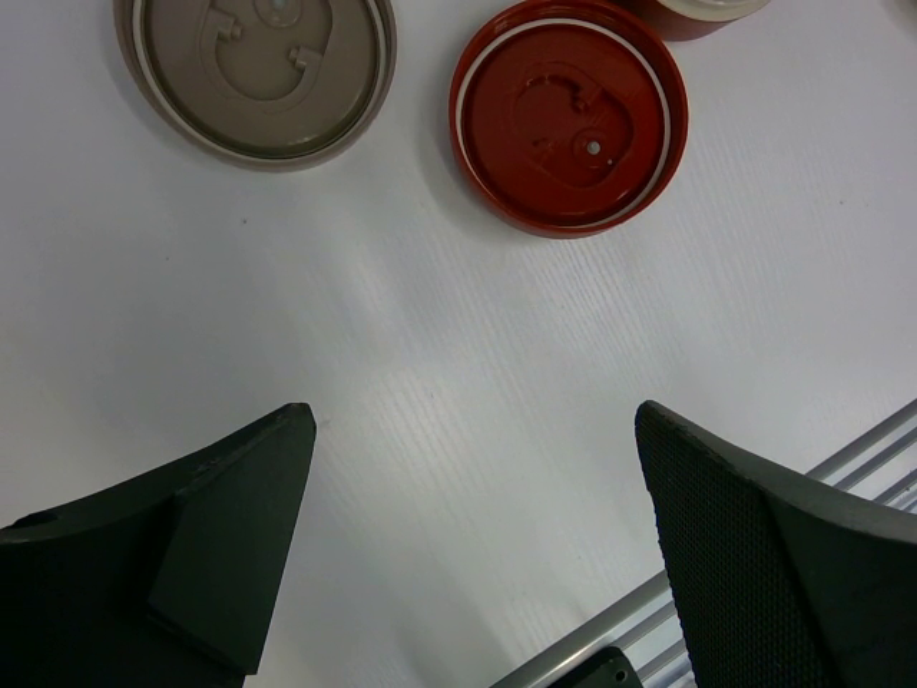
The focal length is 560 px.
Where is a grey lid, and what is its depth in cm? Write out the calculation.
Pixel: (272, 82)
Edge pixels: (141, 83), (389, 83)
Apparent size = 389 - 141 = 248 px
True size ≈ 10.8 cm
Distance from the camera = focal length × true size / apparent size = 560 × 10.8 / 248 = 24.4 cm
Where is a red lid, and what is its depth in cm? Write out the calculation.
Pixel: (568, 103)
Edge pixels: (450, 118), (687, 118)
Apparent size = 687 - 450 = 237 px
True size ≈ 11.6 cm
Distance from the camera = focal length × true size / apparent size = 560 × 11.6 / 237 = 27.4 cm
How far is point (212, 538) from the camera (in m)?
0.10
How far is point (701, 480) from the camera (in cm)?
10.7
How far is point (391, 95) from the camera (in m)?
0.27
